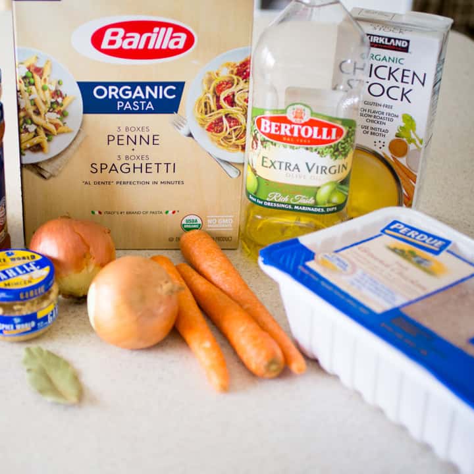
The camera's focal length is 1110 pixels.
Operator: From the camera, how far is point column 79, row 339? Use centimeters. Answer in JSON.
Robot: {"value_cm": 88.3}
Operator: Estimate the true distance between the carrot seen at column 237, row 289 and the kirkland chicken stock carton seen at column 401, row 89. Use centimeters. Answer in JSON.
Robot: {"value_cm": 22.7}
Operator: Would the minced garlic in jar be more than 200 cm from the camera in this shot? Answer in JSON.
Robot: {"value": false}
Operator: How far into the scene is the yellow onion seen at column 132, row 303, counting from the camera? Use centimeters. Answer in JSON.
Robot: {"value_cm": 84.0}
